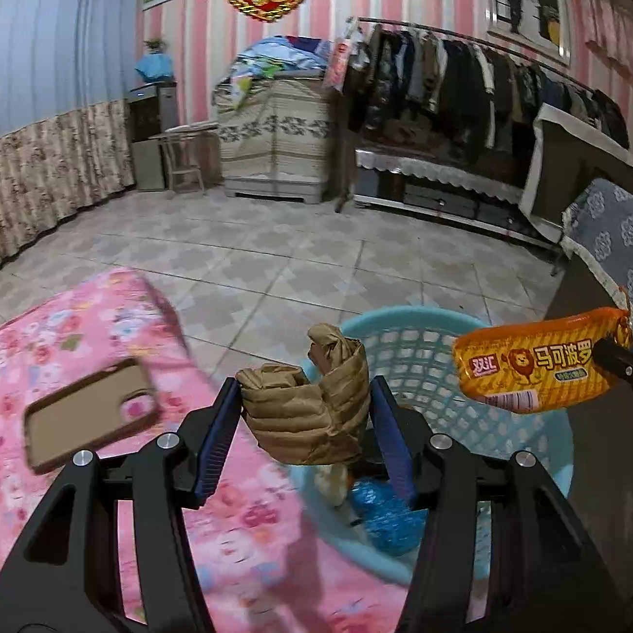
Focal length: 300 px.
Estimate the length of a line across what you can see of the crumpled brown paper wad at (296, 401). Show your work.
Actual span ≈ 4.8 cm
Edges: (245, 411), (370, 387)
Span in pixels = sqrt((370 - 245)^2 + (411 - 387)^2) = 127 px
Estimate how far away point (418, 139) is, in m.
1.801
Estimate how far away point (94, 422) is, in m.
0.194
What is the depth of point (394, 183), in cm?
177.1
